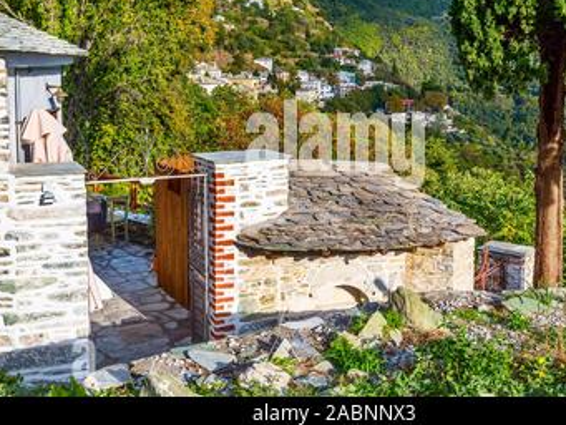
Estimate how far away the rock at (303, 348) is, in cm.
534.0
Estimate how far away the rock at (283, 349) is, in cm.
526.4
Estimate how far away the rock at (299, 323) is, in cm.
609.0
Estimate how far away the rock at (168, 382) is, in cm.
438.3
